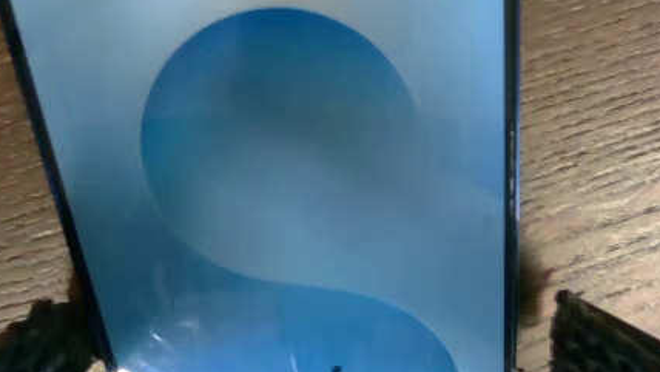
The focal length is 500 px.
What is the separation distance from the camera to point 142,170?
82mm

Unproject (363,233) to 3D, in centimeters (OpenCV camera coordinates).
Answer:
(0.6, 0.8, 8.7)

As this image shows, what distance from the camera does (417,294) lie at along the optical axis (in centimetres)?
9.3

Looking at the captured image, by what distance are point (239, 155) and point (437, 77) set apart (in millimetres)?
34

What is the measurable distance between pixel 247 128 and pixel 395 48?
1.04 inches

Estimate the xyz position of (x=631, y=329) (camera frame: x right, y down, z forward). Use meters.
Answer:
(0.053, 0.025, 0.090)

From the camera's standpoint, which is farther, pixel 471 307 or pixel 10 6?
pixel 471 307

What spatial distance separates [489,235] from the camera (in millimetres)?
91

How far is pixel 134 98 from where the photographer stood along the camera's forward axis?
7.8cm

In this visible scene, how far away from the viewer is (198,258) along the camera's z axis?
0.088 meters

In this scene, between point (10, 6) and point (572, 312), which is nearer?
point (10, 6)

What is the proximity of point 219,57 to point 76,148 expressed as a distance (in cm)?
2.9

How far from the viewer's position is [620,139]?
93mm

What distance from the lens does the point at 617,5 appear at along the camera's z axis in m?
0.084

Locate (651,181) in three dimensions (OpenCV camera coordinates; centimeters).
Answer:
(6.2, -0.1, 9.7)

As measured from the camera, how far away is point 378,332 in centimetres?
9.5

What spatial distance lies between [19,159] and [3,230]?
15 millimetres

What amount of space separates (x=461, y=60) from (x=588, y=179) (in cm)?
3.8

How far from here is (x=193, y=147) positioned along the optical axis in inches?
3.17
